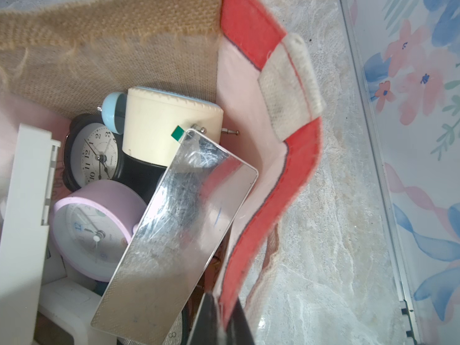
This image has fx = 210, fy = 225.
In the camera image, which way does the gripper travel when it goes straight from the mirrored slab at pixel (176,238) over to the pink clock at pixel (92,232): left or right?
left
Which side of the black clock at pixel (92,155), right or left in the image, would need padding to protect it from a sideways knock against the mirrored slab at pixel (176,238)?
right
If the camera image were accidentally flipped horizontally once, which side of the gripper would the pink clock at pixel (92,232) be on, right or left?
right
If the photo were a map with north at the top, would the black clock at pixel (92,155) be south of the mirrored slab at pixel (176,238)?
no
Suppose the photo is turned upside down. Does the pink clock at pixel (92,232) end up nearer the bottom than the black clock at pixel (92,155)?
no
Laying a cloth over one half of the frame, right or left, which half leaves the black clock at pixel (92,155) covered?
left
